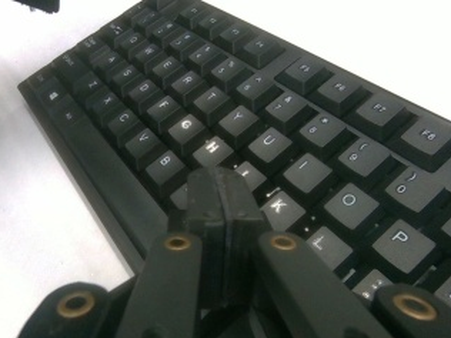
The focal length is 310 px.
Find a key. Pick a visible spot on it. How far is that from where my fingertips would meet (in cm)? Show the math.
Where the fingertips would meet: pixel (209, 189), depth ≈ 11.2 cm
Key: pixel (404, 251), depth ≈ 9.5 cm
Ahead = object depth - fingertip depth = 9.5 - 11.2 = -1.7 cm
Right of the fingertips ≈ 5.9 cm
Down from the fingertips ≈ 1.8 cm
Straight-line distance = √(ahead² + right² + down²) = √((-1.7)² + 5.9² + 1.8²) = 6.4 cm
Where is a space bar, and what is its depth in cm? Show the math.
Position in the image: (140, 216)
Opposite edges: (101, 195), (132, 174)
Span in pixels = √((132 - 101)² + (195 - 174)²) = 37 px
Actual span ≈ 1.6 cm
Depth = focal length × actual span / span in pixels = 310 × 1.6 / 37 = 13.4 cm
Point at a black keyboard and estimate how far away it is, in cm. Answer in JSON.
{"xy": [181, 93], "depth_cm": 15.4}
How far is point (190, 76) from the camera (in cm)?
15.9
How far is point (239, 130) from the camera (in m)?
0.134
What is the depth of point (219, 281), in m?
0.077
